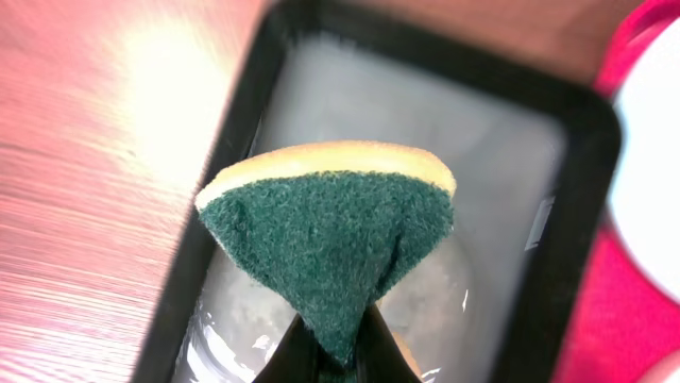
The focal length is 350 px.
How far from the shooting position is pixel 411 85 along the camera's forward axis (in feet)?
0.658

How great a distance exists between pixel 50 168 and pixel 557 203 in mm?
293

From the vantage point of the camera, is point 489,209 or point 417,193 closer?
point 417,193

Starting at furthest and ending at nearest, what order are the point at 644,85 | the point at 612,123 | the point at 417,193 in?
the point at 644,85, the point at 612,123, the point at 417,193

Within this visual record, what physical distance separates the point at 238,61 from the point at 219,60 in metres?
0.011

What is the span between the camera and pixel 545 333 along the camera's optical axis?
17.4 centimetres

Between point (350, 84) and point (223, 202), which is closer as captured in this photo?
point (223, 202)

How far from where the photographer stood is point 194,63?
20.2 centimetres

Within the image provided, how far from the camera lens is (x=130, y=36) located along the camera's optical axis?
202 millimetres

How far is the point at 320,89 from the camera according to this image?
0.199 meters

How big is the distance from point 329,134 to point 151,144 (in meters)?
0.104

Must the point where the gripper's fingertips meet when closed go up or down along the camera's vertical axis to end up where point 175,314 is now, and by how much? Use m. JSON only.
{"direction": "down", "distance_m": 0.028}

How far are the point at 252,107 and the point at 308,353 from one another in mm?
141

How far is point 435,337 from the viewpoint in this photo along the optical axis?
0.197 meters

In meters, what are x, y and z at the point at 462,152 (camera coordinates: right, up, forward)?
(0.071, 0.023, 0.200)

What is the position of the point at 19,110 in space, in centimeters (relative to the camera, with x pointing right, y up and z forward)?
(-18.7, 4.8, 19.9)

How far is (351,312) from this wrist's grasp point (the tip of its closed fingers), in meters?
0.025

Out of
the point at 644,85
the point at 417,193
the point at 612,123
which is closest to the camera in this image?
the point at 417,193

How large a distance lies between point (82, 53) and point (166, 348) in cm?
17.5

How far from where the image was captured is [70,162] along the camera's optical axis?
0.199 meters

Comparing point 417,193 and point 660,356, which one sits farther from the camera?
point 660,356

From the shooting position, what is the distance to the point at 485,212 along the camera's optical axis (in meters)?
0.199

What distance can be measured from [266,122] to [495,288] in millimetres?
163

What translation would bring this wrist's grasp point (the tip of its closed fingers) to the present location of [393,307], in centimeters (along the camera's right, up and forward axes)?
(3.1, -3.3, 10.2)

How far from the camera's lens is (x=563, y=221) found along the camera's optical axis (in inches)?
7.37

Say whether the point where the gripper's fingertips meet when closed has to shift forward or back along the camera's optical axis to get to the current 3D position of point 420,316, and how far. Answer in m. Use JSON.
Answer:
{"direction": "forward", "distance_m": 0.102}

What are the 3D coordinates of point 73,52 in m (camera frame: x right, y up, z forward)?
(-0.158, 0.082, 0.201)
